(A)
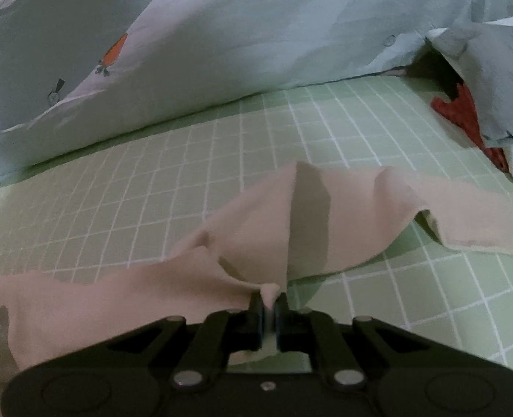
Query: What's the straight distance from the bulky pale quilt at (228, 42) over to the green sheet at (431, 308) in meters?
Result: 0.385m
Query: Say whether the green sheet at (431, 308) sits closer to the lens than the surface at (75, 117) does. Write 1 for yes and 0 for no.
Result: 1
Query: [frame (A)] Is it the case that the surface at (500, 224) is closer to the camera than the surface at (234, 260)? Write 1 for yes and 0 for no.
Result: 0
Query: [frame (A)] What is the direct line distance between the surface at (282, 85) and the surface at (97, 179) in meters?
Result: 0.334m
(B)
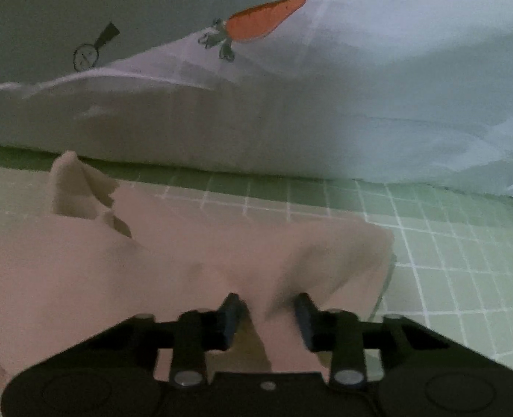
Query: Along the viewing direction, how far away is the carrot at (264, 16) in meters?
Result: 0.144m
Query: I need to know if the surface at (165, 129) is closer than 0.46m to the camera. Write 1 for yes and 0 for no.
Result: 1
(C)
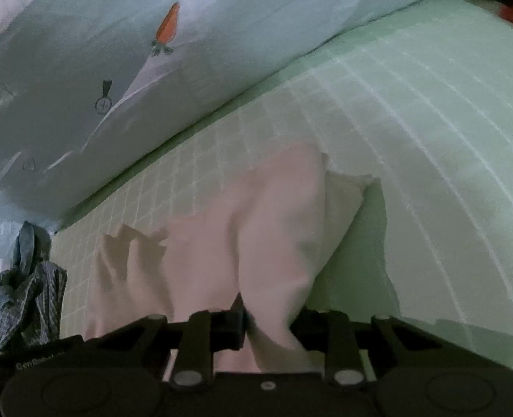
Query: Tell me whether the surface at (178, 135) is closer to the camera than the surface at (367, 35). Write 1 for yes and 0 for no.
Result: 0
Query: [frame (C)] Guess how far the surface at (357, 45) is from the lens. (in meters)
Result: 0.311m
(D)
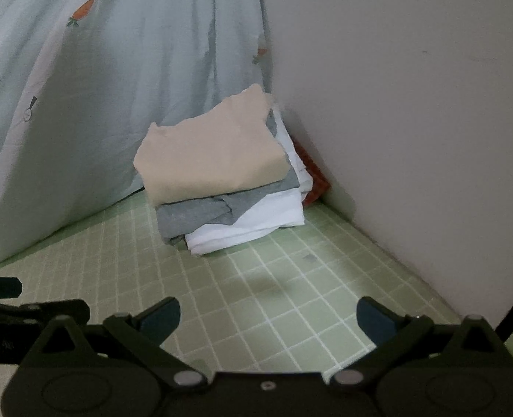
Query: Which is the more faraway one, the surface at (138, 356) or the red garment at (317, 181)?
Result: the red garment at (317, 181)
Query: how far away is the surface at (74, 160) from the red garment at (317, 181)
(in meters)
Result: 0.475m
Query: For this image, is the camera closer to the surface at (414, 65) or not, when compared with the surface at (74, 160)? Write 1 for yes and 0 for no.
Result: 1
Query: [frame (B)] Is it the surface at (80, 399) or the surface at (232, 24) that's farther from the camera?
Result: the surface at (232, 24)
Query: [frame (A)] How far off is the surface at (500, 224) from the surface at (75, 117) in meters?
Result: 0.604m
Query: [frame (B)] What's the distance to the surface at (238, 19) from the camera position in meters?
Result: 0.148m
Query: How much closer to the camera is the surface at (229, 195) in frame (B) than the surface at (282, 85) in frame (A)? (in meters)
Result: 0.173m
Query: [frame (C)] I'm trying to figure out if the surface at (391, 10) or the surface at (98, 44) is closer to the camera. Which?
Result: the surface at (98, 44)
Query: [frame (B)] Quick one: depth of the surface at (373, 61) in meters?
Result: 0.151m
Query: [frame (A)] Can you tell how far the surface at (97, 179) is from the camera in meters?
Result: 0.392m
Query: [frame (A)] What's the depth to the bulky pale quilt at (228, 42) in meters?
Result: 0.327m
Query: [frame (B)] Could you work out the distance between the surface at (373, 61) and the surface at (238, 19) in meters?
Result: 0.091m
